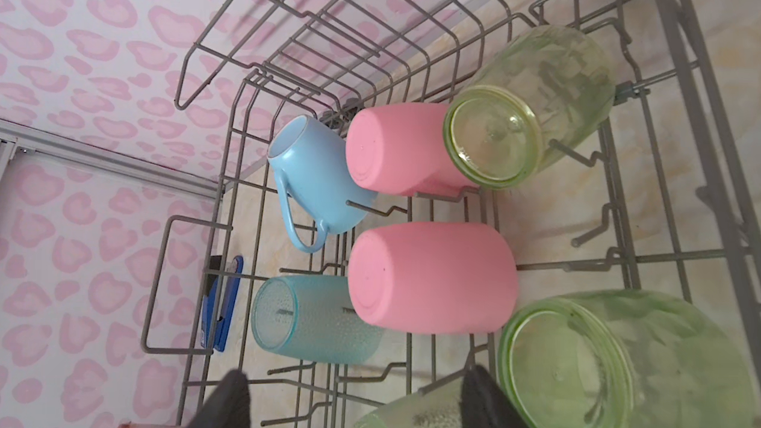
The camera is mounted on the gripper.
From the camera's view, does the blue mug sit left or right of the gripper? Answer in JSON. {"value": "left"}
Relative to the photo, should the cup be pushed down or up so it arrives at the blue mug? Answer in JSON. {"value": "up"}
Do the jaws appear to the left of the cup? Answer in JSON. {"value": true}
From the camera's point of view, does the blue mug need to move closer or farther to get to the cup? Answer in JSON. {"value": "closer"}
